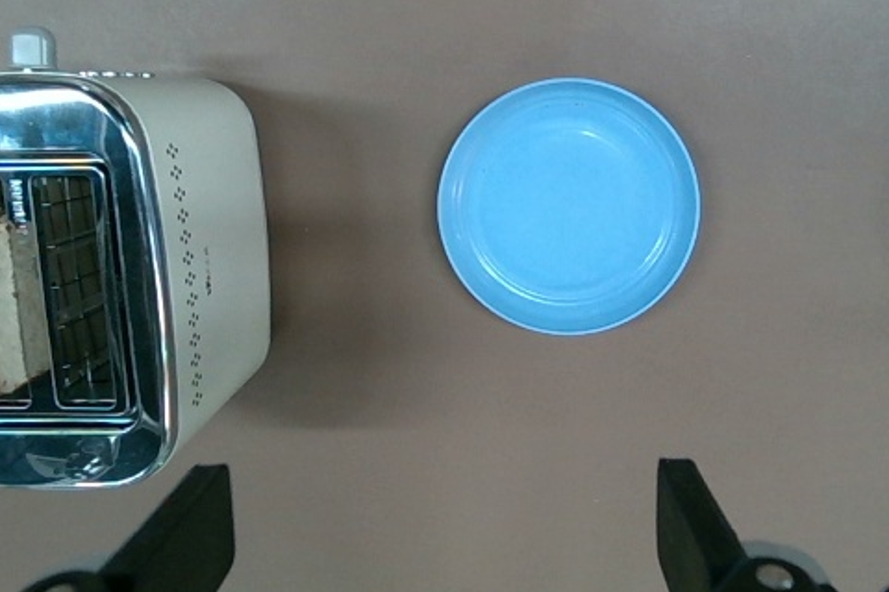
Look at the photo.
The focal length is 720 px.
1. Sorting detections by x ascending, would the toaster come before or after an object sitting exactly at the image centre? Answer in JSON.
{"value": "before"}
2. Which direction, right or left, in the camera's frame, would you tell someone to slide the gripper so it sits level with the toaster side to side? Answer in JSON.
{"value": "left"}
